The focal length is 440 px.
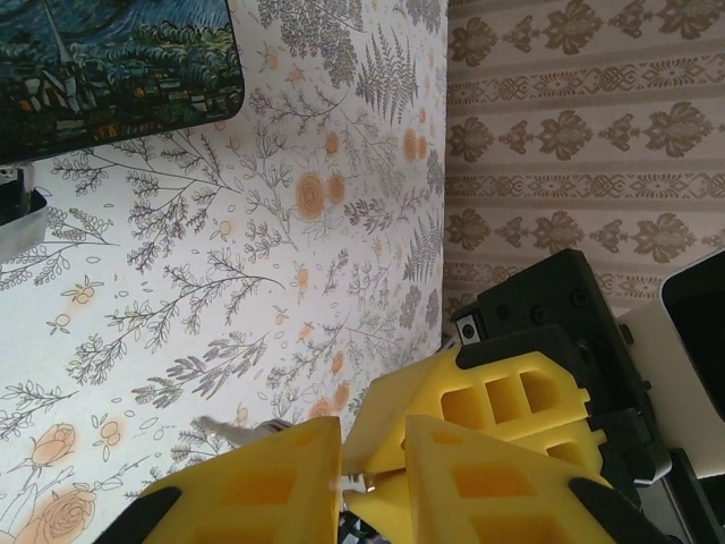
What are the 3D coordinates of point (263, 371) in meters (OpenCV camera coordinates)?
(-0.077, 0.073, 0.328)

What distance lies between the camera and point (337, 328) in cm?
41.7

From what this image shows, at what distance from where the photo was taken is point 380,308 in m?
0.499

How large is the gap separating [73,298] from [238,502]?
18.2 cm

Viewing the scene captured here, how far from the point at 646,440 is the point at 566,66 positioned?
61.9 cm

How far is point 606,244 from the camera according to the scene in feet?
2.056

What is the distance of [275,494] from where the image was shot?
0.072m

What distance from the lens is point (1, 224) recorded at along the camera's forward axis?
0.153 metres

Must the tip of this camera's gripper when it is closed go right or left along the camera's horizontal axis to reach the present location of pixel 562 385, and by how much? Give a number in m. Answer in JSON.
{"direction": "right", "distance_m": 0.050}

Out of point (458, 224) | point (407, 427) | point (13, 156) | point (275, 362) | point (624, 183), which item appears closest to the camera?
point (407, 427)

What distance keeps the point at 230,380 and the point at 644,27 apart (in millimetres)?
644

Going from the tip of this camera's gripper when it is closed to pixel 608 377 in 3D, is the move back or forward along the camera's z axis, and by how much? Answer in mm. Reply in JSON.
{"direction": "forward", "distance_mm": 39}

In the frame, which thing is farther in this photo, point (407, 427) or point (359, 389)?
point (359, 389)

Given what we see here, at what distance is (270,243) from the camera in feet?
1.060

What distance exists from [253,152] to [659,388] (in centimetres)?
26.2

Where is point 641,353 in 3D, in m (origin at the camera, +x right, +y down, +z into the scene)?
(0.095, 0.028, 0.150)

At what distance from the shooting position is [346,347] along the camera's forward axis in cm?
43.6

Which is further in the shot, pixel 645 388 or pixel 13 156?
pixel 645 388

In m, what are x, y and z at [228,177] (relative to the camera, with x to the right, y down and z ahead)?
(-0.088, -0.061, 0.281)

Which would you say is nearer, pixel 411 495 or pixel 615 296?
pixel 411 495

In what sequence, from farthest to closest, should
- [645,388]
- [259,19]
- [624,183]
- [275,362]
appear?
[624,183], [275,362], [259,19], [645,388]

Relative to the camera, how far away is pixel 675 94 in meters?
0.557

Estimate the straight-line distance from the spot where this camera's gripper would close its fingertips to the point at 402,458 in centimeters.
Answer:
1.0

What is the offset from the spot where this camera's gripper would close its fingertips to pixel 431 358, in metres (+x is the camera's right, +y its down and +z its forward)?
(0.015, -0.012, 0.021)

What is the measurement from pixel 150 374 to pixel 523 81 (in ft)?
2.033

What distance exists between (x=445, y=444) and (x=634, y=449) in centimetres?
7.4

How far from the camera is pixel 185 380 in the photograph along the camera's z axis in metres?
0.265
